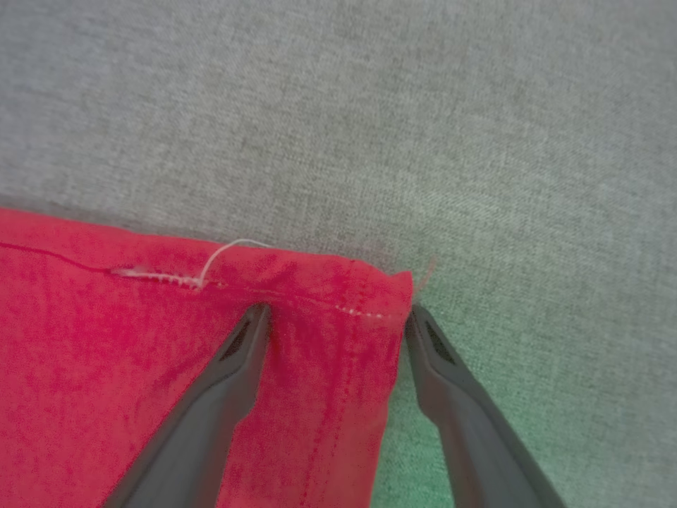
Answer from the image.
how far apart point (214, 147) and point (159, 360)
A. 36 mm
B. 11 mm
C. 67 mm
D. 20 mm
C
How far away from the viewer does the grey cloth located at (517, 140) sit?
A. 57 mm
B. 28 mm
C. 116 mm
C
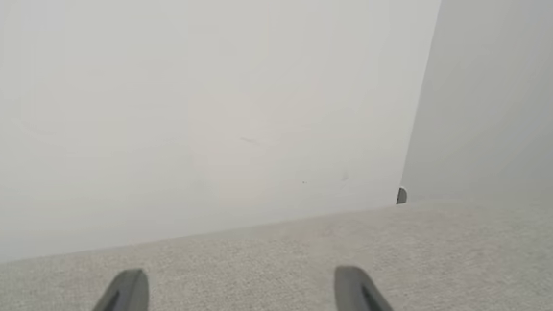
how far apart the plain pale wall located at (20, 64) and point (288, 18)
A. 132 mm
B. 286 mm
B
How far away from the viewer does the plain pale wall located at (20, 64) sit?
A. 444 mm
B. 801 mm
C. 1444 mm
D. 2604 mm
A
